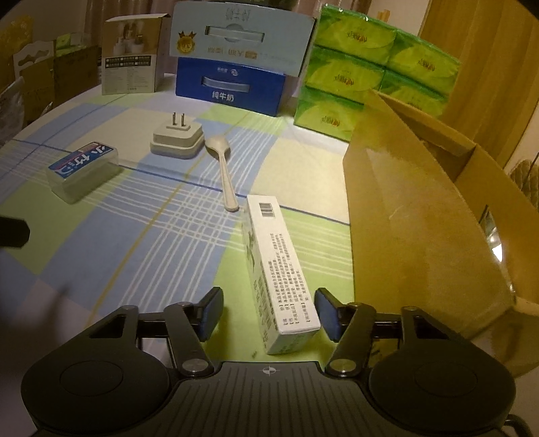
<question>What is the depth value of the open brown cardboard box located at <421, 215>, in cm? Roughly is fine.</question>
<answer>approx. 13 cm</answer>
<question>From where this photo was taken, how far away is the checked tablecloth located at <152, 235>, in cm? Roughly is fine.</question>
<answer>approx. 21 cm</answer>
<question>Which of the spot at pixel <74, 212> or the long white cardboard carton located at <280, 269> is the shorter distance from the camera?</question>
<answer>the long white cardboard carton located at <280, 269></answer>
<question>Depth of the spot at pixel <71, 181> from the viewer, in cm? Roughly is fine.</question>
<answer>approx. 20 cm</answer>
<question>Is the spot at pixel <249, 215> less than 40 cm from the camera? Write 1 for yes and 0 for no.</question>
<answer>1</answer>
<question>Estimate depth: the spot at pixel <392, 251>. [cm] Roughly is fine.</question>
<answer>approx. 16 cm</answer>
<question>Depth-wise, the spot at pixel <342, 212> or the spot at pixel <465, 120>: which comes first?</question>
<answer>the spot at pixel <342, 212></answer>
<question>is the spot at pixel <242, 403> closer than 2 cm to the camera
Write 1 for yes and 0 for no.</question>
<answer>0</answer>
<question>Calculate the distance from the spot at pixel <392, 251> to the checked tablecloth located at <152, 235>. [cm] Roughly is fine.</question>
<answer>approx. 19 cm</answer>
